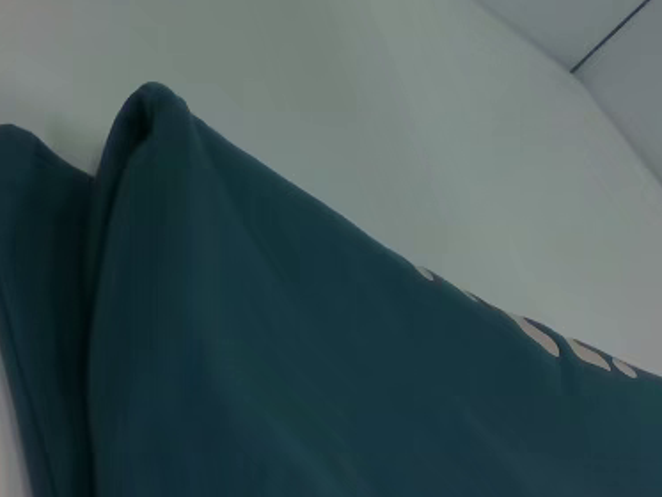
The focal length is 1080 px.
- camera depth of point (533,233): 70.5 cm
- point (71,274) range from camera: 30.9 cm
- depth excess of point (641,151) over point (467,102): 38.5 cm
- Distance (point (128,164), point (641,151)): 96.1 cm
- point (91,480) distance from lens: 26.4 cm
- farther item, point (520,197) vs point (128,164): point (520,197)
